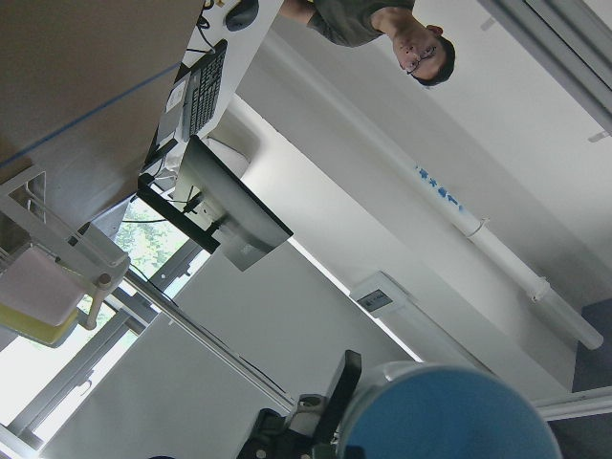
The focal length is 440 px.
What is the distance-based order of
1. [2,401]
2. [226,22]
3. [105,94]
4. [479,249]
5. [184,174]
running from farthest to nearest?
[479,249], [2,401], [184,174], [226,22], [105,94]

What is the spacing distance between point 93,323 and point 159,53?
42.4 cm

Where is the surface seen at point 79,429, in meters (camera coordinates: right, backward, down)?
(-1.057, -2.066, 0.924)

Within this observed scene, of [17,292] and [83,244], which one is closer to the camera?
[17,292]

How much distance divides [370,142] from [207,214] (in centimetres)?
150.5

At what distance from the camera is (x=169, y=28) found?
0.608 meters

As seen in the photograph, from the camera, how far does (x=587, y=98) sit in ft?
1.540

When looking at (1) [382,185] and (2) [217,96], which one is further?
(1) [382,185]

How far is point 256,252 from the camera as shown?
1214 mm

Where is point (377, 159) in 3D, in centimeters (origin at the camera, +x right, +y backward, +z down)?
(40.7, -255.8, -41.9)

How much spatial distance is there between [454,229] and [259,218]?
6.182ft

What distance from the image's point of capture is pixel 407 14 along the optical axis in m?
1.664

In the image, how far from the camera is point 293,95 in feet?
8.111

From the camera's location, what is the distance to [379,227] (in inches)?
96.13

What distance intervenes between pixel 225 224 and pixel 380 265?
5.284 ft

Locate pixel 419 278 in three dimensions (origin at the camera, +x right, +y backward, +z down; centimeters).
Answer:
(64.9, -255.8, 26.9)

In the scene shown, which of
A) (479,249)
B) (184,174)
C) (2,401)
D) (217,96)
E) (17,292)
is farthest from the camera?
(479,249)

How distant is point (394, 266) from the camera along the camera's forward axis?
2589 mm

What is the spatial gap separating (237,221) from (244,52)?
56.6cm

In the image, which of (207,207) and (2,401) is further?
(2,401)

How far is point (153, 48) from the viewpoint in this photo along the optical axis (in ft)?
2.008

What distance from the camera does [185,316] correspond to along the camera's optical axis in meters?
1.311

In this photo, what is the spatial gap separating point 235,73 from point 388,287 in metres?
1.635
